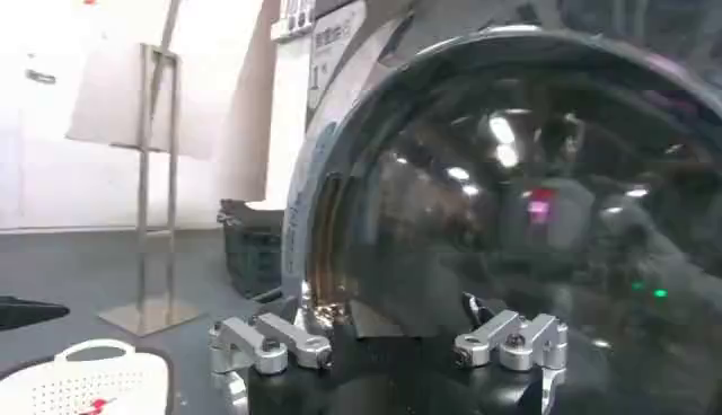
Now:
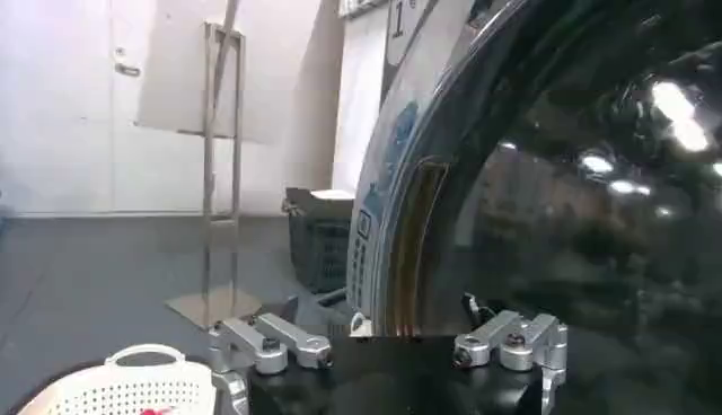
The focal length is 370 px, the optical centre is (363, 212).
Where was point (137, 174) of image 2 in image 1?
[54, 187]
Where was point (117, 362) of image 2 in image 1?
[67, 357]
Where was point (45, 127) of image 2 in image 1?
out of view
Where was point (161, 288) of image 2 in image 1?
[91, 301]
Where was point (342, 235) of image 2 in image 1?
[274, 242]
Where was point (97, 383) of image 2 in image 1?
[47, 379]
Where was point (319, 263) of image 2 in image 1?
[256, 269]
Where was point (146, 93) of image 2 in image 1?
[80, 107]
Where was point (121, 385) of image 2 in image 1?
[70, 379]
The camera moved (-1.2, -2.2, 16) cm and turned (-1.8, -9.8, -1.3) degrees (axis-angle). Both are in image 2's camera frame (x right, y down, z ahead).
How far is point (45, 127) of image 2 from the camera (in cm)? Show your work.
Match in image 1: out of view, so can't triangulate
Depth by eye ≈ 245.6 cm
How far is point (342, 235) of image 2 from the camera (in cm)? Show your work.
Match in image 1: (274, 242)
Lens distortion: small
With the camera's turn undone = (274, 242) rotated by (1.8, 9.8, 1.3) degrees = (339, 228)
Disparity in y = 228 - 235 = -7 px, too small to triangulate
Depth by eye ≈ 165.7 cm
